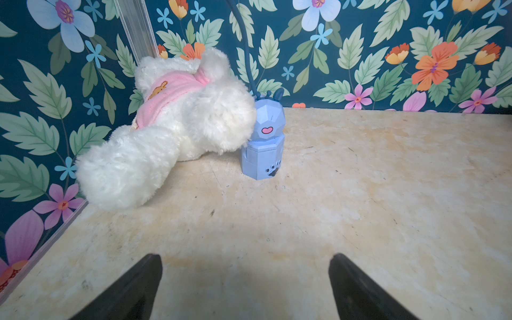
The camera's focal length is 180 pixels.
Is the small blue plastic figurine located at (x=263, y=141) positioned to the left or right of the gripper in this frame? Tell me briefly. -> Confirmed: right.
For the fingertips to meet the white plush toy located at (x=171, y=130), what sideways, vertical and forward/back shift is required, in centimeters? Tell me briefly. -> Shift 9.6 cm to the left, 1.8 cm up and 15.4 cm forward.
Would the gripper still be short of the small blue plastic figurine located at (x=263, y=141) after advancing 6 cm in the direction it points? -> Yes
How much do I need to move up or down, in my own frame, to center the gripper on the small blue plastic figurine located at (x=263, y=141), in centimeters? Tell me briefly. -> 0.9 cm up.
